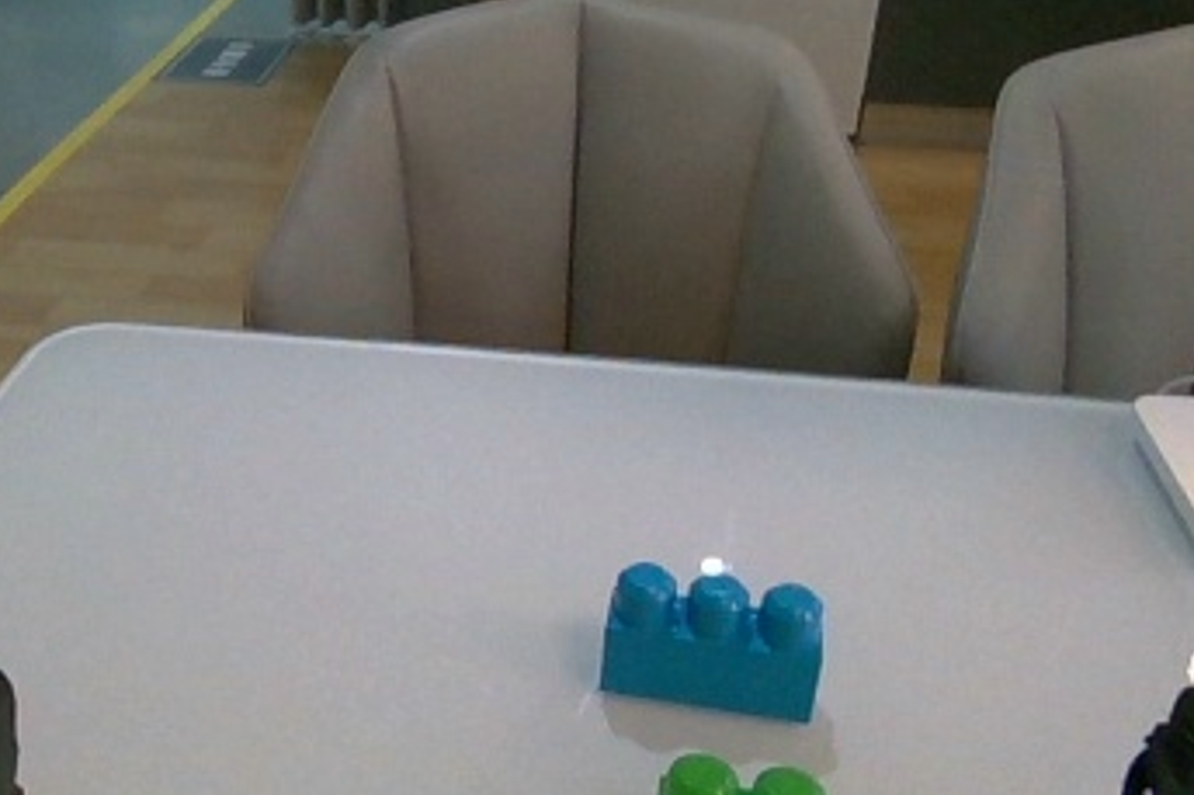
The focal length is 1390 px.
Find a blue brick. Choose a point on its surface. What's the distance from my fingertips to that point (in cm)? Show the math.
Where the fingertips would meet: pixel (569, 722), depth ≈ 10.2 cm
Blue brick: pixel (709, 650), depth ≈ 60.6 cm
Ahead = object depth - fingertip depth = 60.6 - 10.2 = 50.4 cm
Right of the fingertips ≈ 10.6 cm
Down from the fingertips ≈ 7.5 cm
Total distance = √(ahead² + right² + down²) = √(50.4² + 10.6² + 7.5²) = 52.0 cm
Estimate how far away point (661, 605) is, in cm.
60.4
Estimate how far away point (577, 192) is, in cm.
102.3
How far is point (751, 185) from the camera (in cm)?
98.5
